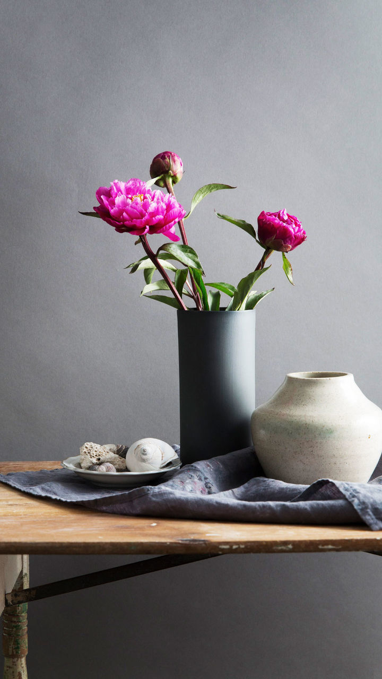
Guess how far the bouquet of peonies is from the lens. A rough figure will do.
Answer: About 1.2 meters.
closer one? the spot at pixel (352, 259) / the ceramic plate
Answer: The ceramic plate is in front.
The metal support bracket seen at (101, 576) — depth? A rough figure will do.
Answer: Looks like 1.3 meters.
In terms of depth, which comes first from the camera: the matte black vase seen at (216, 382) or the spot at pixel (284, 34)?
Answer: Closer: the matte black vase seen at (216, 382)
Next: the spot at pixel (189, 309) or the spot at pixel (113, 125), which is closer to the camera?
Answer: The nearer one is the spot at pixel (189, 309).
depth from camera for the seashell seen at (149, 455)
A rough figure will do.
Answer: Its depth is about 1.2 meters.
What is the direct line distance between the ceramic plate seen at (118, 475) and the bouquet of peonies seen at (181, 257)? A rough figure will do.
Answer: roughly 0.3 meters
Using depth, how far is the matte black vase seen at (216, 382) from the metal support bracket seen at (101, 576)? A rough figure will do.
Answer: It comes to 0.3 meters.
